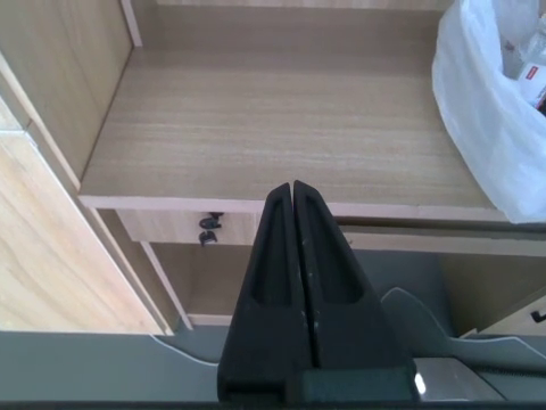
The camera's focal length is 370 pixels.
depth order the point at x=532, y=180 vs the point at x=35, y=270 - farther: the point at x=35, y=270
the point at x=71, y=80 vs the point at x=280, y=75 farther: the point at x=280, y=75
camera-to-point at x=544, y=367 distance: 1058 mm
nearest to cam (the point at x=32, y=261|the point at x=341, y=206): the point at x=341, y=206
